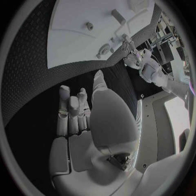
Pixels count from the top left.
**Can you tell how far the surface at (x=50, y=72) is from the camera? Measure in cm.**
Roughly 15.5 centimeters.

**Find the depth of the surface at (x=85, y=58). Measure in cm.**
I'd say 24.0 centimeters.

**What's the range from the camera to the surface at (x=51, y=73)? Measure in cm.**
It's roughly 16.3 centimeters from the lens.

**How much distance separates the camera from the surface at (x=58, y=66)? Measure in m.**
Estimated at 0.162 meters.

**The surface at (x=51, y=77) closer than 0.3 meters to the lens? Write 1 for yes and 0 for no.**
1

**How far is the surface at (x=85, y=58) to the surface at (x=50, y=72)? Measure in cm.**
I get 16.5 centimeters.

